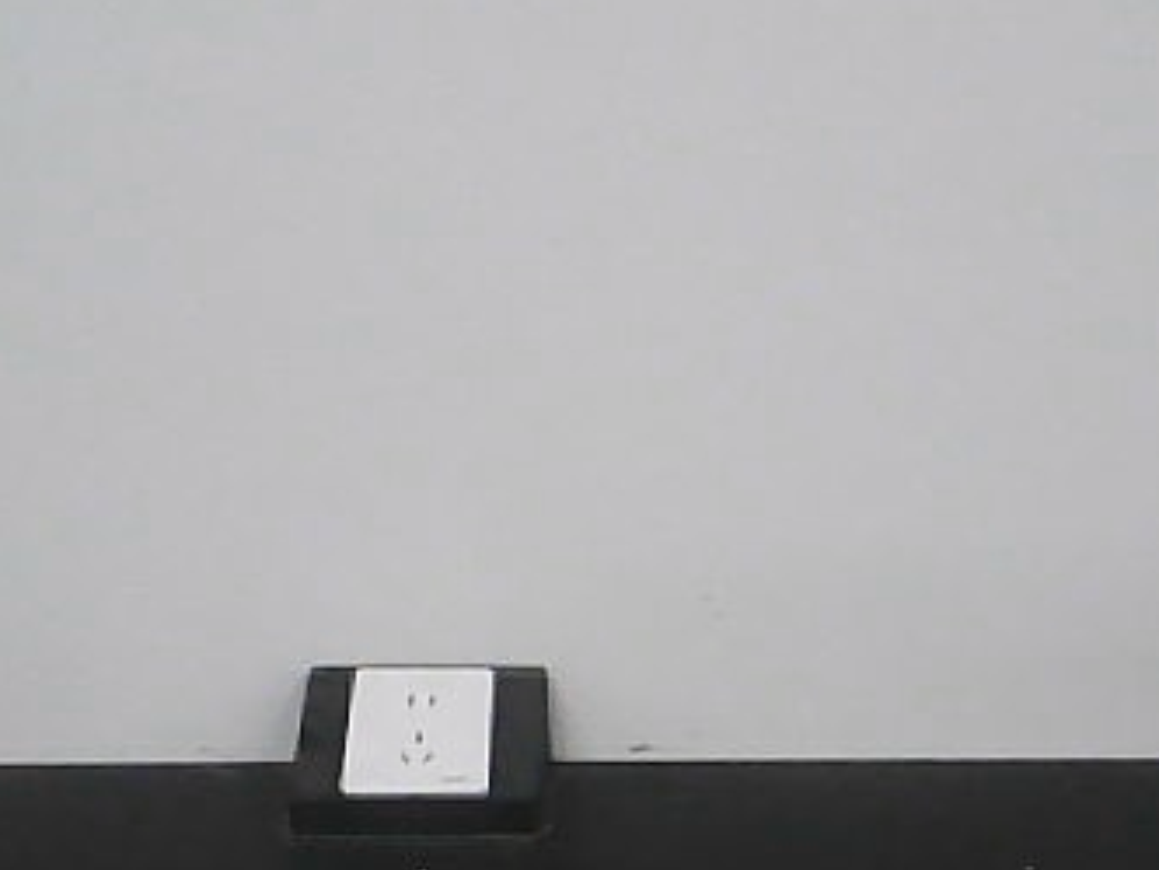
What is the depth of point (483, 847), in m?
1.002
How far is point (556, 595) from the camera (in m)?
1.051
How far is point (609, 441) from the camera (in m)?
1.012
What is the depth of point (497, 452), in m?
1.013
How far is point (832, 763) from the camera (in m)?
1.091
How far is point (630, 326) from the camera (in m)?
0.984
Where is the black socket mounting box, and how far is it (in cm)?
(521, 801), 101.7 cm
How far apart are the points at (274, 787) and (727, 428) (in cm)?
35.9
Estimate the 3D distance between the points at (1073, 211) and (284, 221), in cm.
44.0
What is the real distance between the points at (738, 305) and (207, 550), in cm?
35.0
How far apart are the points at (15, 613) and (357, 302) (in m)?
0.299
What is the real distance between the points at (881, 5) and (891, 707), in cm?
41.4
